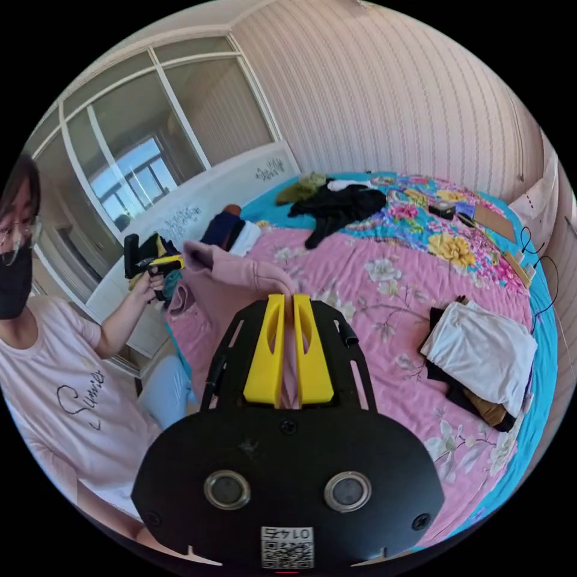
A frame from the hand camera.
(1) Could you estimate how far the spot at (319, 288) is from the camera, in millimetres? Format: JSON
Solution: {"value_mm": 508}
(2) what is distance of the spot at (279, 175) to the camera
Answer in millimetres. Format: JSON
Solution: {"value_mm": 1332}
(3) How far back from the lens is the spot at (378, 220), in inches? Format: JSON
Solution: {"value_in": 24.6}
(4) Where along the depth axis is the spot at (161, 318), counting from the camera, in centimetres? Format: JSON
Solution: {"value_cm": 123.7}
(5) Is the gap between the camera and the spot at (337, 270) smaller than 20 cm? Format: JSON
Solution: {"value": false}
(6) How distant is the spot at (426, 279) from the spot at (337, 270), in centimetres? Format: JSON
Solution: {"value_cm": 27.5}
